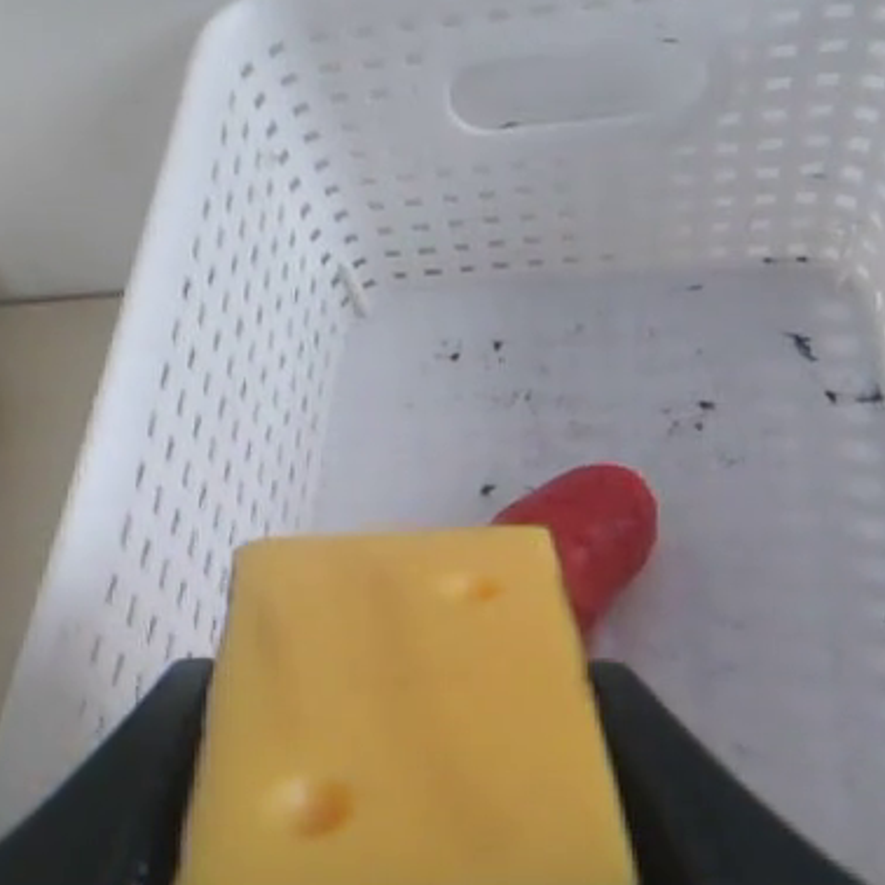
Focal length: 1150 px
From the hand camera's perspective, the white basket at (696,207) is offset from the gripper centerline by 2.8 centimeters up.
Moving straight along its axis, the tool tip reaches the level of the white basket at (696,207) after 16.5 centimeters.
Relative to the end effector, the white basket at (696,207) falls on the right.
